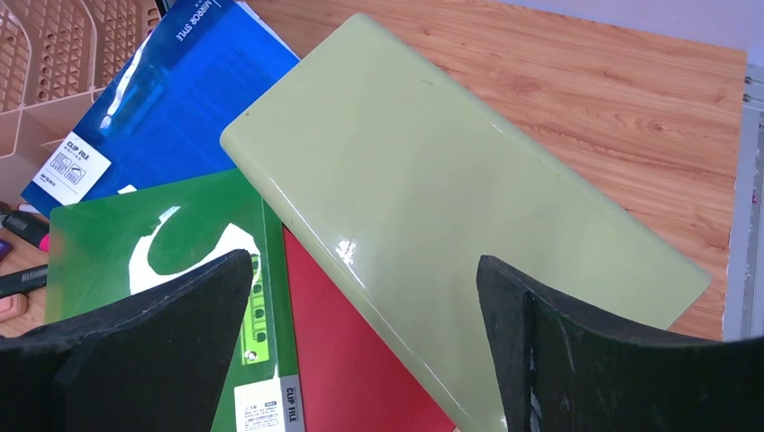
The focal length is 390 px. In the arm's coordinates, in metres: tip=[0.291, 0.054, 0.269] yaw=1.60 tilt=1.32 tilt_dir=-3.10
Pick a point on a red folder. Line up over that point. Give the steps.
Red folder: pixel (364, 395)
Going straight down, the gripper lands at: (376, 305)
Gap right in the image ≈ -0.022 m
Gap up in the image ≈ -0.046 m
Image right, in the arm's axes = (cos(yaw), sin(yaw)) = (cos(1.60), sin(1.60)) = (-0.029, 1.000)
Image up, in the arm's axes = (-sin(yaw), cos(yaw)) = (-1.000, -0.029)
Move = gap right × image right + gap up × image up = -0.022 × (-0.029, 1.000) + (-0.046) × (-1.000, -0.029) = (0.047, -0.021) m
New position = tip + move = (0.291, 0.054) + (0.047, -0.021) = (0.338, 0.033) m
Length of the move = √(0.047² + (-0.021)²) = 0.051 m
Lined up before the move (within 0.02 m)? 0.051 ≥ 0.02, so no
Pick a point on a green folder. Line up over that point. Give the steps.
Green folder: pixel (409, 186)
Going straight down, the gripper lands at: (376, 305)
Gap right in the image ≈ 0.021 m
Gap up in the image ≈ 0.068 m
Image right, in the arm's axes = (cos(yaw), sin(yaw)) = (cos(1.60), sin(1.60)) = (-0.029, 1.000)
Image up, in the arm's axes = (-sin(yaw), cos(yaw)) = (-1.000, -0.029)
Move = gap right × image right + gap up × image up = 0.021 × (-0.029, 1.000) + 0.068 × (-1.000, -0.029) = (-0.069, 0.019) m
New position = tip + move = (0.291, 0.054) + (-0.069, 0.019) = (0.222, 0.073) m
Length of the move = √((-0.069)² + 0.019²) = 0.072 m
Lined up before the move (within 0.02 m)? 0.072 ≥ 0.02, so no
